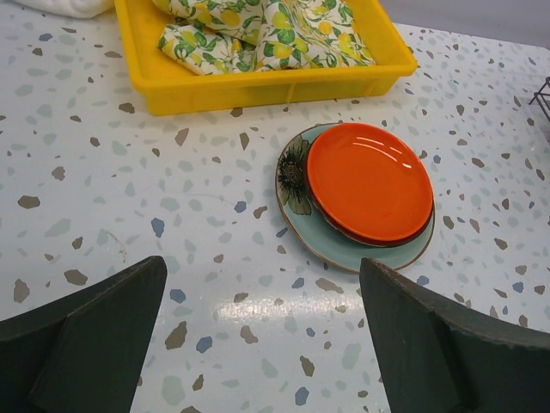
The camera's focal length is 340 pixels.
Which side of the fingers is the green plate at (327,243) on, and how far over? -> right 5.9 cm
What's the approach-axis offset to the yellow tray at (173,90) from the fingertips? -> 24.8 cm
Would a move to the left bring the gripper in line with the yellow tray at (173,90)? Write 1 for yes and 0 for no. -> 1
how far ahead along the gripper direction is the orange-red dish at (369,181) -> 20.2 cm
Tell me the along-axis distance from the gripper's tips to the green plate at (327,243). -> 12.9 cm
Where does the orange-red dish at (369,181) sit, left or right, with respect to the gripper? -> right
